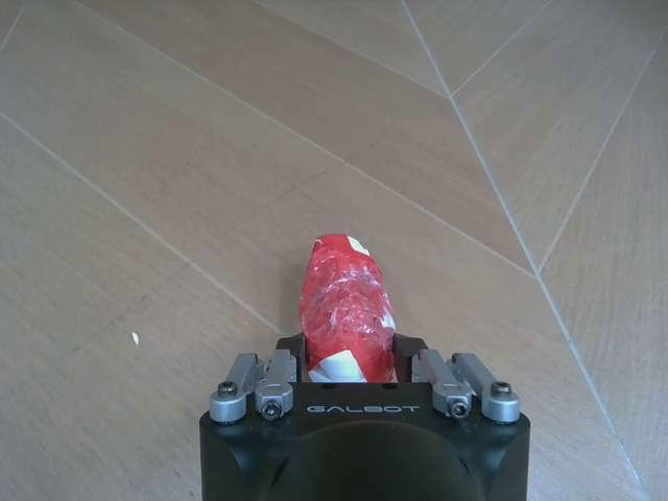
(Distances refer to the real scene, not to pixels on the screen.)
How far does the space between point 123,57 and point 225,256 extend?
23.9 cm

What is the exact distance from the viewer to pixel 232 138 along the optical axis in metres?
0.323

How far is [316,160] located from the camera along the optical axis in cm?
31.8

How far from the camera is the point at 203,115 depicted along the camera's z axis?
33.4cm

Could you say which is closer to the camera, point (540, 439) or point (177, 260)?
point (540, 439)

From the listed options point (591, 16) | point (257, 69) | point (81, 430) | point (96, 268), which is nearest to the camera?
point (81, 430)

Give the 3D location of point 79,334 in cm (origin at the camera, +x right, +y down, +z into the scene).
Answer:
(-13.7, 4.4, 22.4)

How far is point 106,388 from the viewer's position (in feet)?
0.688

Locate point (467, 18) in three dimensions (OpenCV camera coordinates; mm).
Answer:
(164, -280, 480)

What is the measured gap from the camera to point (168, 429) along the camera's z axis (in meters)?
0.203

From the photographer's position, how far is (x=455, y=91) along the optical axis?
39.2 cm

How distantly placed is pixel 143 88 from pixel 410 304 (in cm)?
28.6

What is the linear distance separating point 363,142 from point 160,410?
244mm

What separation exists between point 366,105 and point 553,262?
202 millimetres

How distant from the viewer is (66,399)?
0.673 feet

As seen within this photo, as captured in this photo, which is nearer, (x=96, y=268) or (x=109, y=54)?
(x=96, y=268)

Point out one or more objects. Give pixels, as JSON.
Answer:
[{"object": "wad", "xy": [347, 302]}]

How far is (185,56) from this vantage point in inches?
14.80
